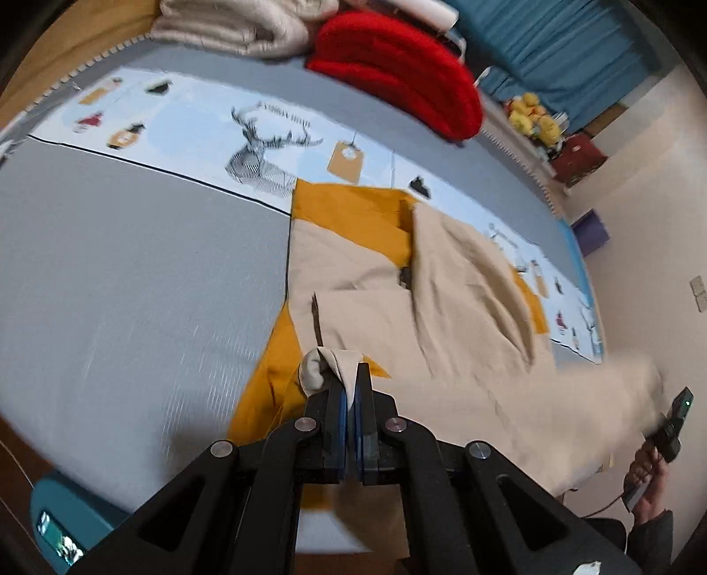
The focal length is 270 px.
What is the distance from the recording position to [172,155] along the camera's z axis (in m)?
0.298

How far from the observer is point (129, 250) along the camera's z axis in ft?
0.763

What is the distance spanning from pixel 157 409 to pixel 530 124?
1.706 meters

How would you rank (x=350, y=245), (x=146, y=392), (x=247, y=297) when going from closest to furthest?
(x=146, y=392) → (x=247, y=297) → (x=350, y=245)

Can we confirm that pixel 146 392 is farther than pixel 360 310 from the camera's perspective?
No

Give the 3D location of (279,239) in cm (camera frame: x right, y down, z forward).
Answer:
(-9.1, -7.7, 33.1)

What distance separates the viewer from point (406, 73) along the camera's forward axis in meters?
0.550

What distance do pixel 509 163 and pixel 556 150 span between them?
494 millimetres

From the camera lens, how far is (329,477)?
0.064 m

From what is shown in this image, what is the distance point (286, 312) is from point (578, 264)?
131.6cm

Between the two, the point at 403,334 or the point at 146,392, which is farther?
the point at 403,334

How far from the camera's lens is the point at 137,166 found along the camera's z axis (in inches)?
10.47

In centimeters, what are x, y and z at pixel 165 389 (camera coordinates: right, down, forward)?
(-17.9, 8.6, 20.8)

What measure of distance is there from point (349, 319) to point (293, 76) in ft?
2.175

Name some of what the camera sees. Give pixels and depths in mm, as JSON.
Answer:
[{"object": "beige-and-mustard garment", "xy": [442, 310], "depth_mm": 342}, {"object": "grey bed mat", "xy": [133, 288], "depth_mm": 224}]

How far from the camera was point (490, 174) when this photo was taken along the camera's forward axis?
2.642 feet

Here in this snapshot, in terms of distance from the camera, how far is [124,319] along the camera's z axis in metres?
0.208

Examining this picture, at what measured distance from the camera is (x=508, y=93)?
124.0cm
